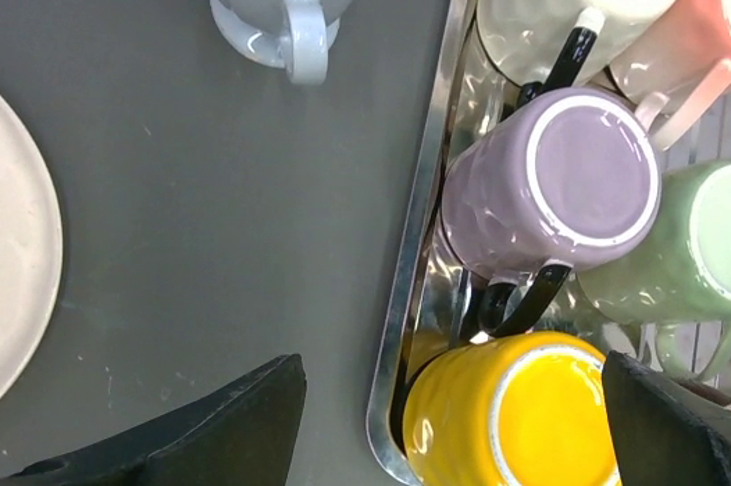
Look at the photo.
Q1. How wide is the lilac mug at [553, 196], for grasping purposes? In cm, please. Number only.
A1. 8

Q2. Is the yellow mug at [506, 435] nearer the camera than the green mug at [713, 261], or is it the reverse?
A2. yellow mug

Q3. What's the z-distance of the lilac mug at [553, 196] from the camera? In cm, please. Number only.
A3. 24

